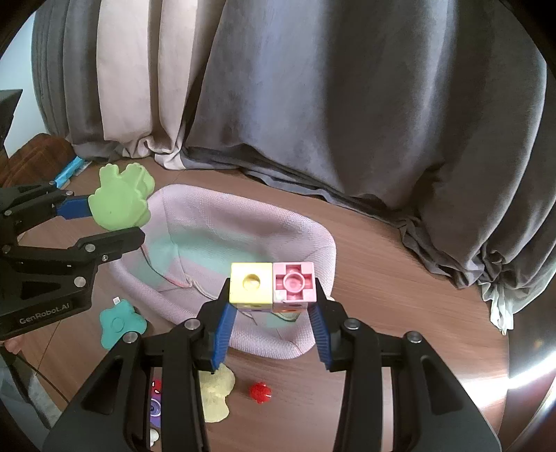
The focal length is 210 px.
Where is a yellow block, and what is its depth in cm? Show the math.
Location: (252, 278)
Edge pixels: (230, 286), (272, 287)
Size in the image = sqrt((272 - 230)^2 + (287 - 286)^2) = 42 px
True size: about 1.9 cm
Distance = focal length * true size / size in the image = 210 * 1.9 / 42 = 9.5 cm
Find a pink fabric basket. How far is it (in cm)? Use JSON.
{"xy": [197, 231], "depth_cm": 27.2}
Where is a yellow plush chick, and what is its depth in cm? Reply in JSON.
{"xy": [217, 385], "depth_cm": 17.1}
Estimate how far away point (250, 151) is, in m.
0.42
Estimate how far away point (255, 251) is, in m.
0.28
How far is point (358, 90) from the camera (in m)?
0.27
